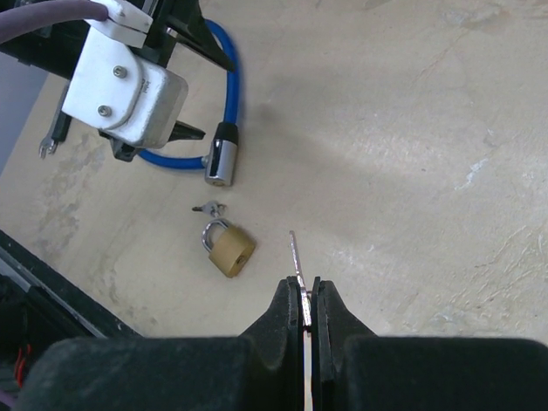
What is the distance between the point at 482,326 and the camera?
0.737ft

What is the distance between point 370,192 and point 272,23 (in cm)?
22.8

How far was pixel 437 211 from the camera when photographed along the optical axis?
0.850ft

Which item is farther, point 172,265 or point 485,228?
point 172,265

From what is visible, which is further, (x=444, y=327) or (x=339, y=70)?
(x=339, y=70)

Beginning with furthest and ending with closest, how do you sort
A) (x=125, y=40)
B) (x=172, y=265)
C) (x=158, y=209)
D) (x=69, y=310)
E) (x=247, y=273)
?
(x=69, y=310) > (x=158, y=209) > (x=172, y=265) > (x=247, y=273) > (x=125, y=40)

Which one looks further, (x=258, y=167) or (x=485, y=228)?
(x=258, y=167)

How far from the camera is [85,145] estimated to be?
20.98 inches

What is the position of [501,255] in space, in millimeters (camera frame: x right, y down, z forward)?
(147, 32, 229)

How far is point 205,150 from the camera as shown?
0.41 meters

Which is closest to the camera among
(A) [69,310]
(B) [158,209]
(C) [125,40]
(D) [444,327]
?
(C) [125,40]

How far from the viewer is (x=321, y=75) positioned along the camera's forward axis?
1.148 ft

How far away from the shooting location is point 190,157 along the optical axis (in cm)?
39.7

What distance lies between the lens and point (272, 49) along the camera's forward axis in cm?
39.3

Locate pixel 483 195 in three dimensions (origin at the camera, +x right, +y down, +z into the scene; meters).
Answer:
(0.144, -0.007, 0.245)

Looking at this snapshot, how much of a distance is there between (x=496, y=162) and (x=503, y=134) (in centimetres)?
2.1

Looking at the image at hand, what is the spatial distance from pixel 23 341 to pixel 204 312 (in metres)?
0.25

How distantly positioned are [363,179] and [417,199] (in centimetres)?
4.7

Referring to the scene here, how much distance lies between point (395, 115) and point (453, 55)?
2.51 inches

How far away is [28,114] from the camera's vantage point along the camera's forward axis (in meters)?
0.66

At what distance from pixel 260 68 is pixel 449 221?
24.9cm

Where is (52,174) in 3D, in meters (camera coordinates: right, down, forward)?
(-0.303, -0.042, 0.555)

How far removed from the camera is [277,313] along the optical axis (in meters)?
0.10
